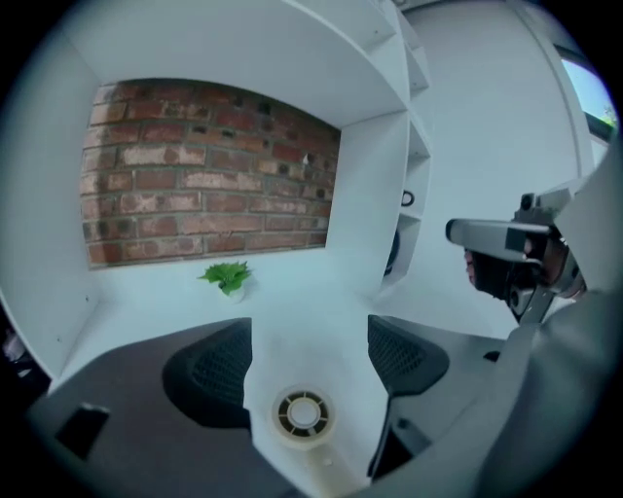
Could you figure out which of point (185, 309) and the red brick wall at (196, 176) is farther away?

The red brick wall at (196, 176).

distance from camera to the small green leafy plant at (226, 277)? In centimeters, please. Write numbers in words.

Twenty-nine centimetres.

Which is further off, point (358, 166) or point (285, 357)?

Point (358, 166).

